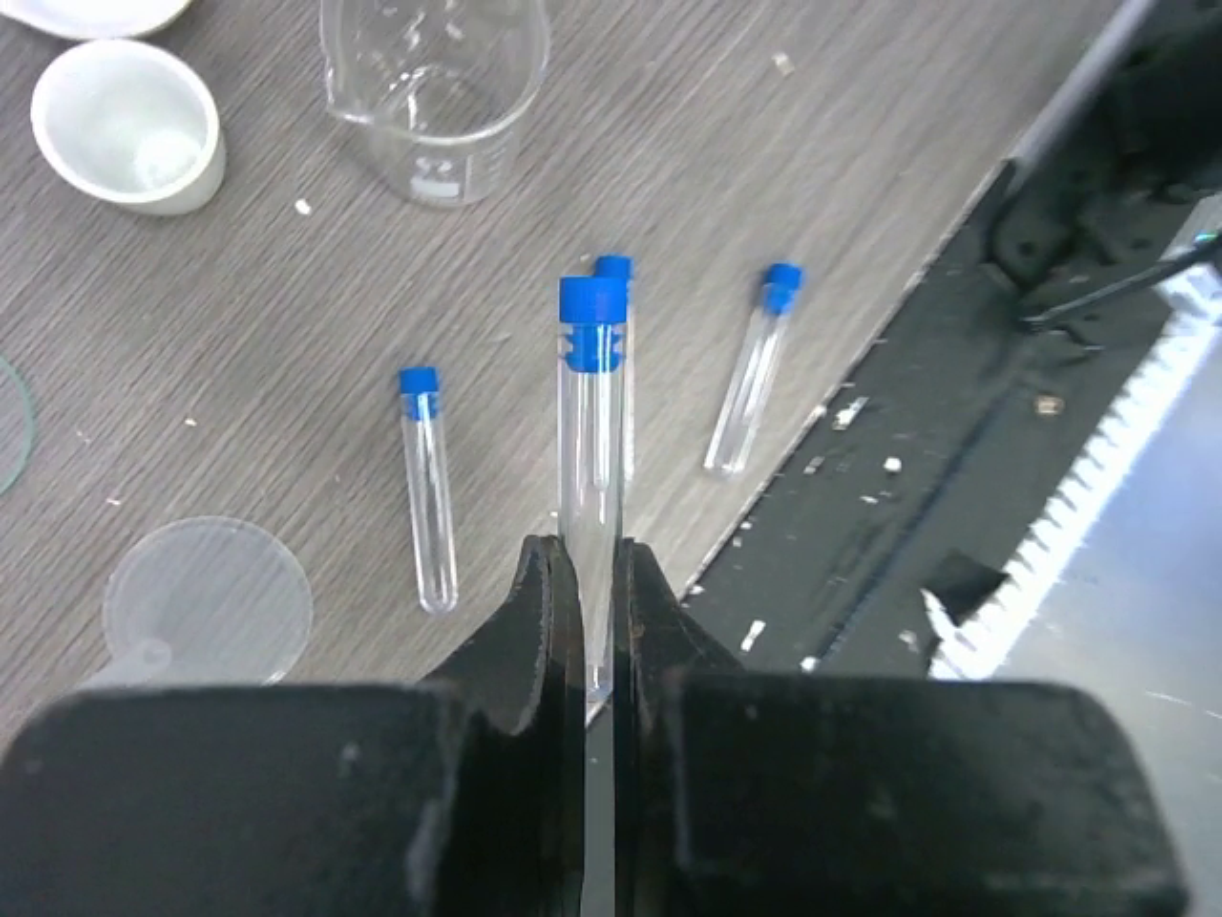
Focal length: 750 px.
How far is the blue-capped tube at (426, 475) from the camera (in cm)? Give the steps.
True span: about 8.6 cm
Endpoints: (416, 367), (440, 612)
Span in the image = sqrt((440 - 416)^2 + (612 - 367)^2) = 246 px
Distance from the camera = focal length * true span / span in the image = 750 * 8.6 / 246 = 26.2 cm
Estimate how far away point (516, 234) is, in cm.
26.6
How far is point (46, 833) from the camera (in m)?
0.030
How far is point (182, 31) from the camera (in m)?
0.240
